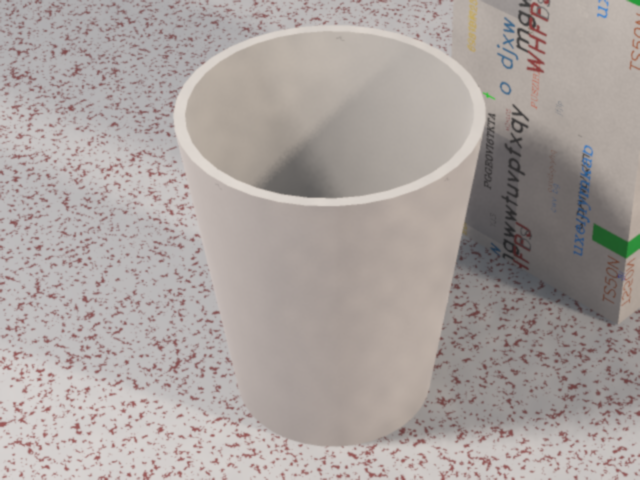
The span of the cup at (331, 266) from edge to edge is 7.1 centimetres.
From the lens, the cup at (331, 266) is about 42.9 centimetres away.
